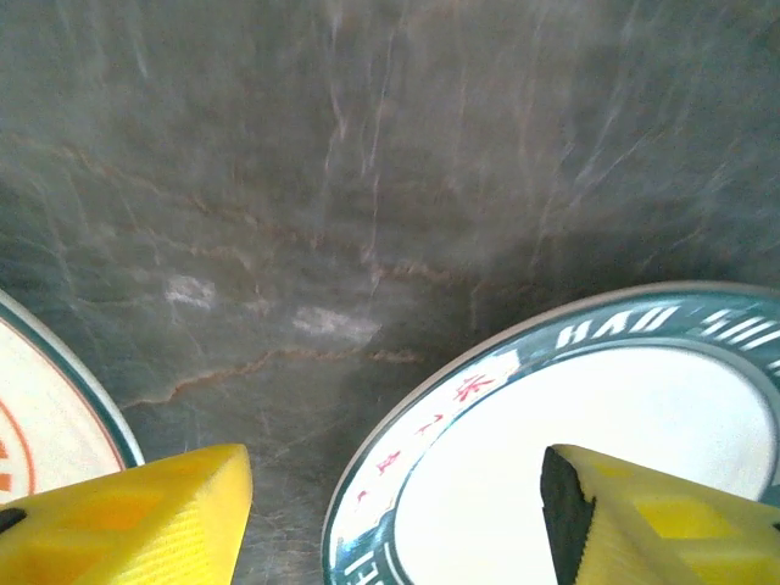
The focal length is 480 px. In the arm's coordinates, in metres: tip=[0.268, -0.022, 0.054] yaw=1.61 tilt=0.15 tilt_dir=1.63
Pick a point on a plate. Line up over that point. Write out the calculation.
Plate: pixel (656, 377)
Going straight down, the gripper lands at: (366, 349)
Gap right in the picture ≈ 0.085 m
Gap up in the picture ≈ -0.013 m
Picture right, in the arm's axes = (cos(yaw), sin(yaw)) = (cos(1.61), sin(1.61)) = (-0.039, 0.999)
Picture up, in the arm's axes = (-sin(yaw), cos(yaw)) = (-0.999, -0.039)
Move = gap right × picture right + gap up × picture up = 0.085 × (-0.039, 0.999) + (-0.013) × (-0.999, -0.039) = (0.010, 0.085) m
New position = tip + move = (0.268, -0.022) + (0.010, 0.085) = (0.278, 0.063) m
Distance to move = √(0.010² + 0.085²) = 0.086 m
Lined up before the move (within 0.02 m)? 0.086 ≥ 0.02, so no
